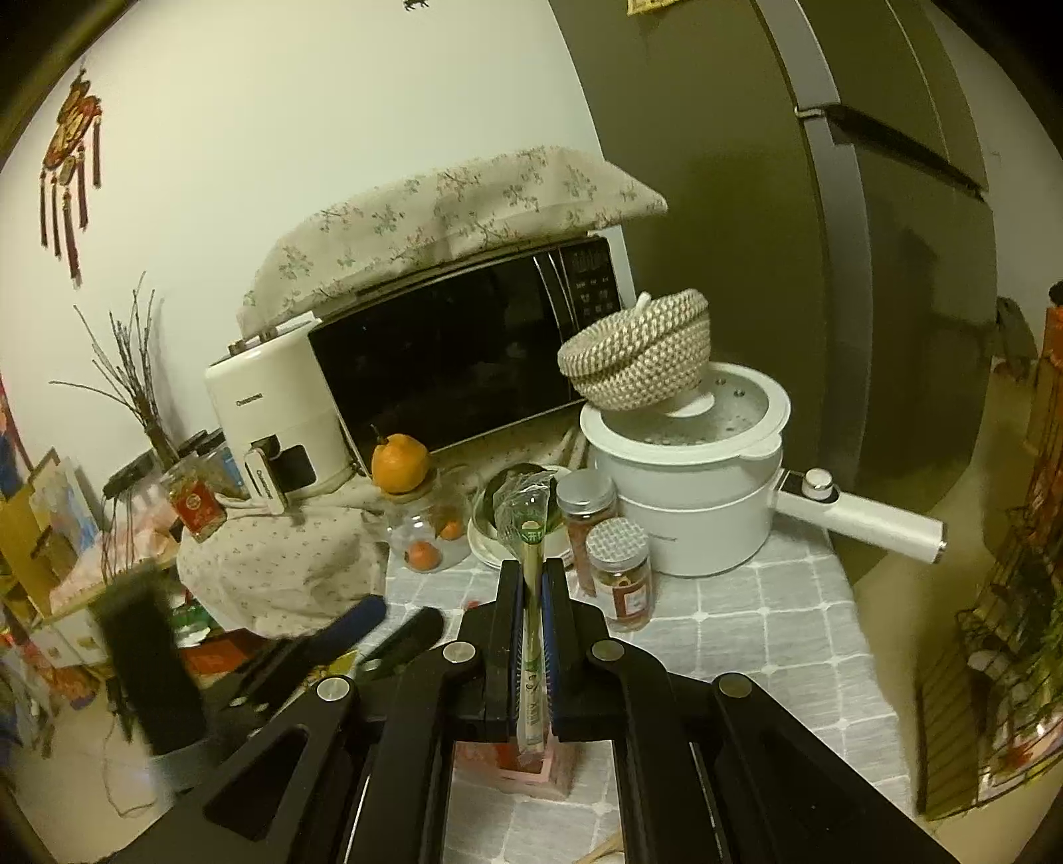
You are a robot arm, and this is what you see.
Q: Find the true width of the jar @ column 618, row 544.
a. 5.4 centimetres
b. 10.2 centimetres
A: a
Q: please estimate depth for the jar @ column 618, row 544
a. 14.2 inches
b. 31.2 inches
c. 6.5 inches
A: a
